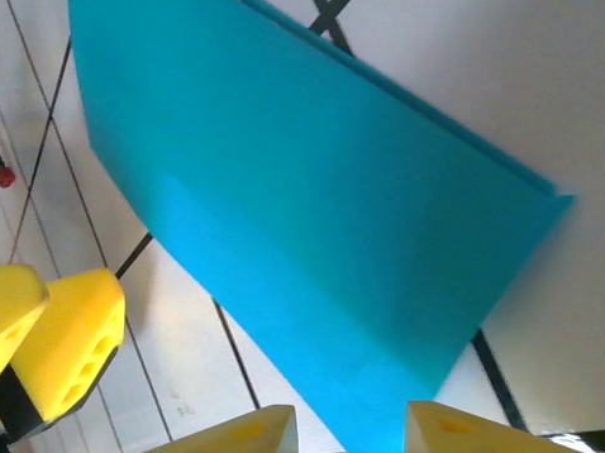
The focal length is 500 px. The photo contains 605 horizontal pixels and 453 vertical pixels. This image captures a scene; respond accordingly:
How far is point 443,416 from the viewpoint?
0.079 meters

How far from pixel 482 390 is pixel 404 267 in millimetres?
30

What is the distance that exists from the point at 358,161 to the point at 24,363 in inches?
6.76

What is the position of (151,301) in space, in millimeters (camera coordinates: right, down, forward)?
(-68, 34, 230)

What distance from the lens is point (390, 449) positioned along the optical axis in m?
0.124

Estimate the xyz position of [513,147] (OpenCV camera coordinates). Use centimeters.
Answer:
(3.7, -1.4, 8.5)

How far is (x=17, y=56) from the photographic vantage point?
1.014 feet

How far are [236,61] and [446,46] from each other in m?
0.066

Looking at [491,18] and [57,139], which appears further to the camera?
[57,139]

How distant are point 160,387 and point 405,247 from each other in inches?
7.17

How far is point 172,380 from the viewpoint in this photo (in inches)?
9.05

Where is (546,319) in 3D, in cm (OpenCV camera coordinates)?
(4.4, 1.7, 8.6)

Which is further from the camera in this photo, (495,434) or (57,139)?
(57,139)

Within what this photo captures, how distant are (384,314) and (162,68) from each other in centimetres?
11.1

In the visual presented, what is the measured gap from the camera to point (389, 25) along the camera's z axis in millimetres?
101

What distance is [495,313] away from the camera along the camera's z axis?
9.4cm

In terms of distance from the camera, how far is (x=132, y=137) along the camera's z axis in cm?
19.7

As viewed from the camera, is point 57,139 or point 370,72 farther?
point 57,139

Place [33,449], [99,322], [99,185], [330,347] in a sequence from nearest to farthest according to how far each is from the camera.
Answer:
[330,347] → [99,322] → [99,185] → [33,449]

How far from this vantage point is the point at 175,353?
8.74 inches

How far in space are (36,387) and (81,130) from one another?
0.397 feet

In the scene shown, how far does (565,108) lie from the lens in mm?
77

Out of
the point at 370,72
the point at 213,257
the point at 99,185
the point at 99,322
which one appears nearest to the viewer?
the point at 370,72
